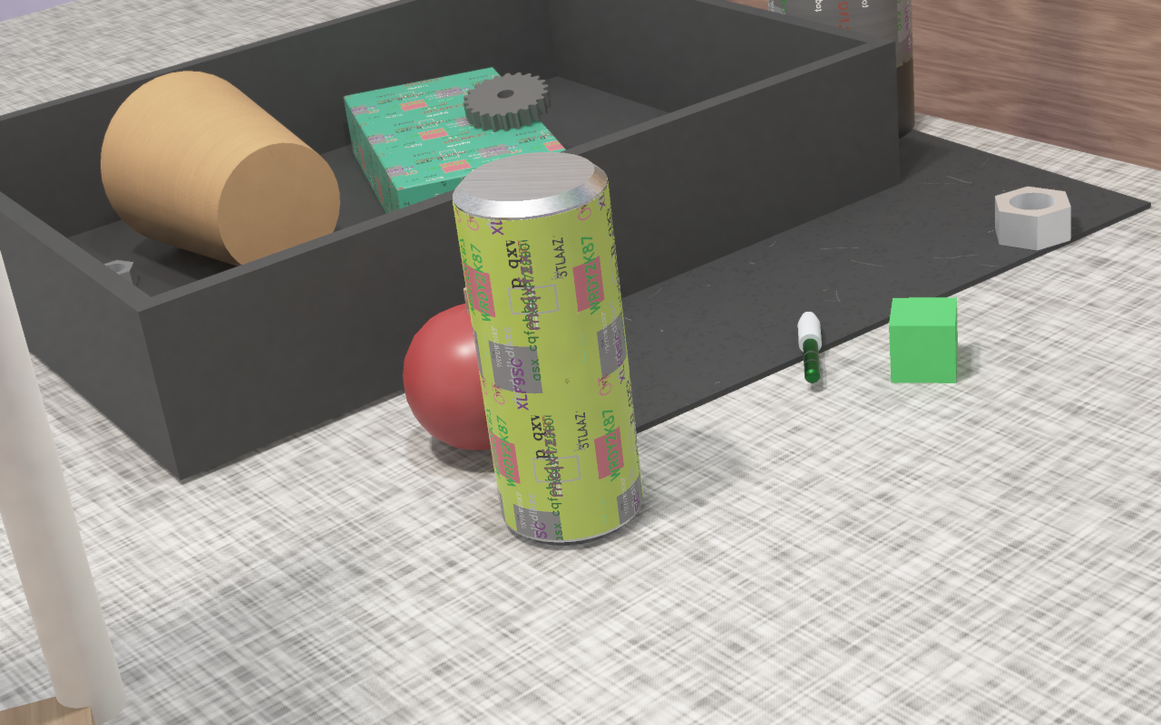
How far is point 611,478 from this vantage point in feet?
2.071

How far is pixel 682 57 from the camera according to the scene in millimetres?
1002

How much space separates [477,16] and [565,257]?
514 millimetres

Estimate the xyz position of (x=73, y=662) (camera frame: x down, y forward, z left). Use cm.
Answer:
(9.6, 56.6, 16.1)

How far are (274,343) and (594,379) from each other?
167 millimetres

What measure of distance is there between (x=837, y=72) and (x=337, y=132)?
32.2 cm

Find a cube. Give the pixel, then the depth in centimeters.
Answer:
[923, 340], 71.1 centimeters

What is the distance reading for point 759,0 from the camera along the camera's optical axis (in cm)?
144.4

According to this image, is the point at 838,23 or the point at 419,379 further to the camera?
the point at 838,23

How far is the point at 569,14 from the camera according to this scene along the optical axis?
1.082m

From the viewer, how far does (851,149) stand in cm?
87.6

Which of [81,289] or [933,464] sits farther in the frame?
[81,289]

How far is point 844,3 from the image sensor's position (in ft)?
3.010

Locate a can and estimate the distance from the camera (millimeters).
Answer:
[551,344], 601 millimeters

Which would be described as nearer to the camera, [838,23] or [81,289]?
[81,289]

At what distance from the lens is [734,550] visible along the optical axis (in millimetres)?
627

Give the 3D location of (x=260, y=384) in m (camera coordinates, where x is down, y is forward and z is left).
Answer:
(0.009, 0.720, 0.129)

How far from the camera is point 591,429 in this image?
24.36 inches

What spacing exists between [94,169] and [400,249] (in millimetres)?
293
